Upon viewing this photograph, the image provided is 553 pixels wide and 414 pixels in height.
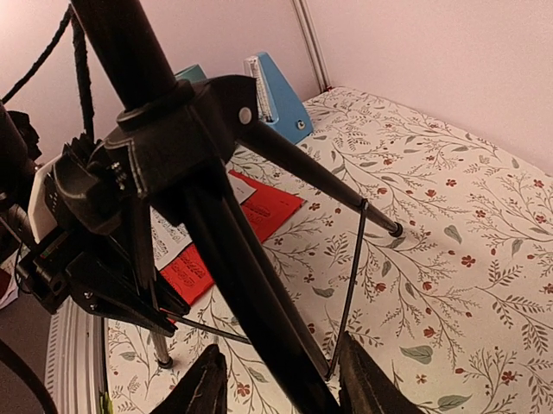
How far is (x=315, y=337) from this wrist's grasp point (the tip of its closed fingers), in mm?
220

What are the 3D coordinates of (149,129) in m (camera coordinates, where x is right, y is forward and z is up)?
(-0.037, 0.077, 0.022)

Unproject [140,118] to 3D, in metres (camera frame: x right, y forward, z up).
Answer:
(-0.039, 0.076, 0.025)

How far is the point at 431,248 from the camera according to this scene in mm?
319

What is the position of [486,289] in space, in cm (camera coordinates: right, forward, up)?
(22.6, 25.4, -9.0)

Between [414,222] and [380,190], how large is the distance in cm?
8.4

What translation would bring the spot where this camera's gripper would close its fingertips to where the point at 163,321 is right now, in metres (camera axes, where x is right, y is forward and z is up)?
(-0.075, 0.078, -0.023)

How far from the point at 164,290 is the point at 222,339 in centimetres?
18.0

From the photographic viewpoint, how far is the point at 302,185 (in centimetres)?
49.6

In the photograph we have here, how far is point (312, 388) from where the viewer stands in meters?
0.083

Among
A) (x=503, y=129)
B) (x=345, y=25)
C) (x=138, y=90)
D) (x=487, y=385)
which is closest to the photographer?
(x=138, y=90)

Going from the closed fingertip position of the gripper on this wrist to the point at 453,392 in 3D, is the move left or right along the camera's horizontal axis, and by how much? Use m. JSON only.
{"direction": "right", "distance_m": 0.157}

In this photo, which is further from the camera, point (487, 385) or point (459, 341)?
point (459, 341)

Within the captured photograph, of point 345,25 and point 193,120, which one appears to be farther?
point 345,25

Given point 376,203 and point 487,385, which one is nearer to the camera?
point 487,385

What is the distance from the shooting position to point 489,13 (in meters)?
0.289

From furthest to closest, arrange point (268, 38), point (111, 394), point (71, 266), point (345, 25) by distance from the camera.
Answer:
point (268, 38), point (345, 25), point (111, 394), point (71, 266)

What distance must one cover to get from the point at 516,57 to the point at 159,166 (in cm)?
48.4

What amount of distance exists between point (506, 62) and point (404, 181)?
0.257 m

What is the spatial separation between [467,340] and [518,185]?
255mm

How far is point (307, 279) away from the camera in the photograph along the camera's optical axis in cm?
35.1

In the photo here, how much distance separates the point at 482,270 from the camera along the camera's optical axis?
271 mm

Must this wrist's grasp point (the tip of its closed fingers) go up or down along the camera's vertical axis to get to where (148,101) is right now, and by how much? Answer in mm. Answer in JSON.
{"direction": "up", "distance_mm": 82}

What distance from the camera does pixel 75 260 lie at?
0.145 m

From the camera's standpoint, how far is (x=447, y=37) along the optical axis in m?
0.391

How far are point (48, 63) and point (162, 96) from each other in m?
0.722

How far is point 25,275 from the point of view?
12.7cm
